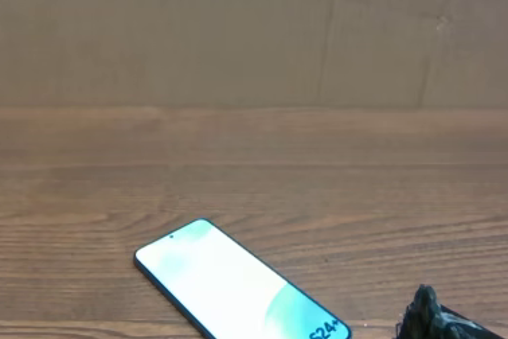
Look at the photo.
**For alignment with the phone, how should the TCP move across and up or down in its own frame?**
Right by 4.4 centimetres, down by 14.7 centimetres

**Could you estimate how far the phone is from the camera?**
28.4 centimetres

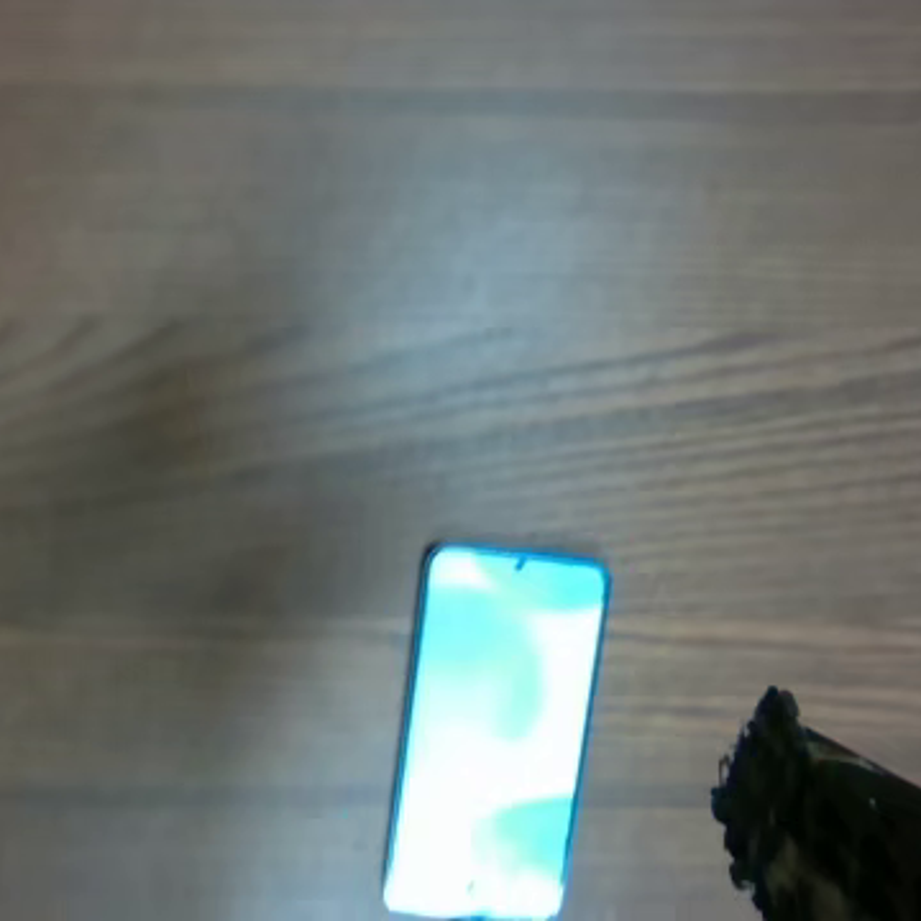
**Could you estimate how far the phone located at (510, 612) is from the camera?**
33.6 centimetres

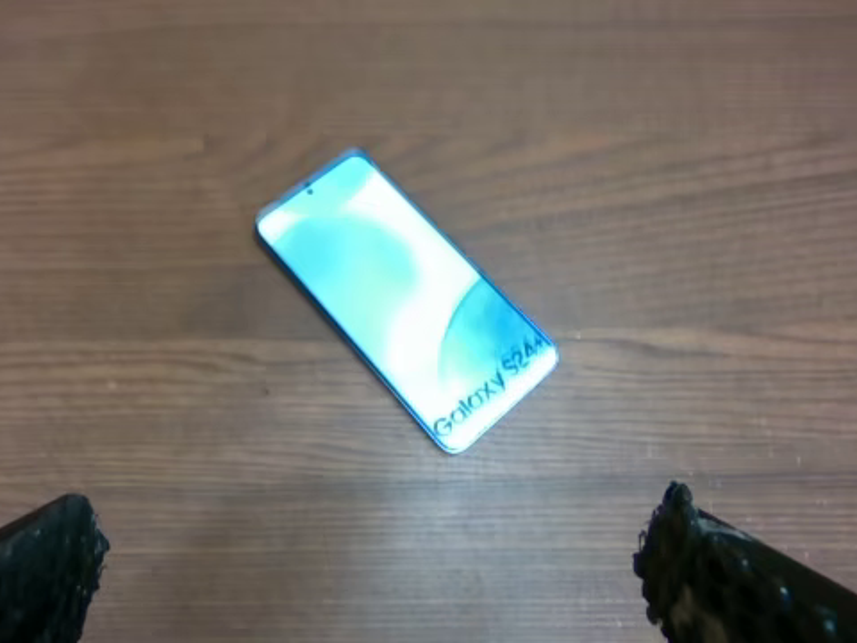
**Could you estimate how far the phone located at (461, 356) is from the camera?**
27.9 centimetres

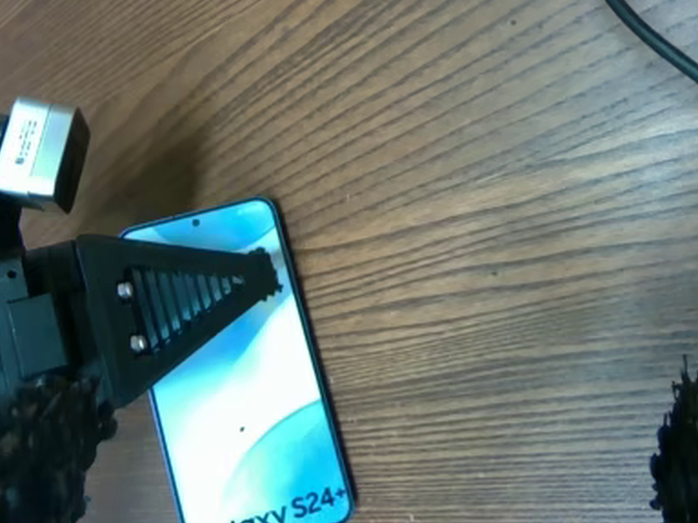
**Could you estimate how far the phone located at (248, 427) is from the camera?**
28.8 centimetres

